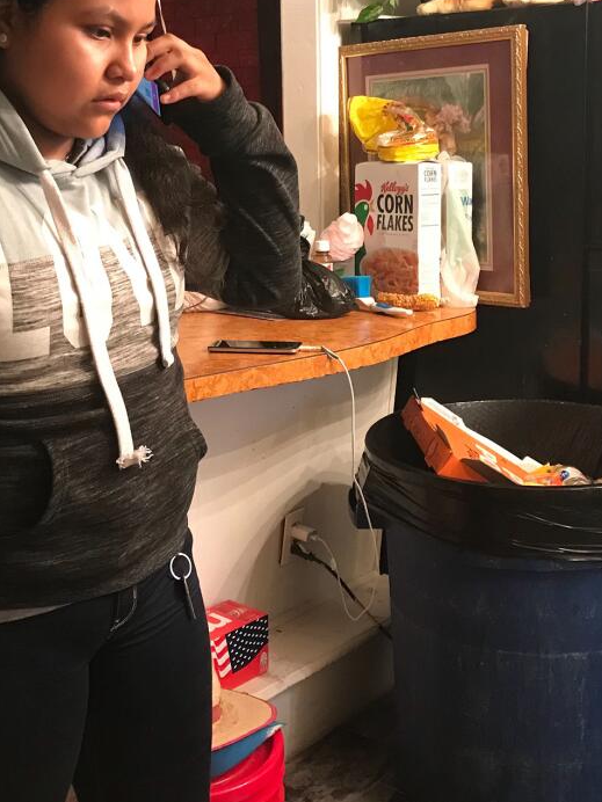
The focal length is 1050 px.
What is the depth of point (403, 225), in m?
2.170
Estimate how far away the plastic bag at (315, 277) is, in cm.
209.2
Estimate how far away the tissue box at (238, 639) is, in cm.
201.2
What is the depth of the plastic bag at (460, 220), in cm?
224.2
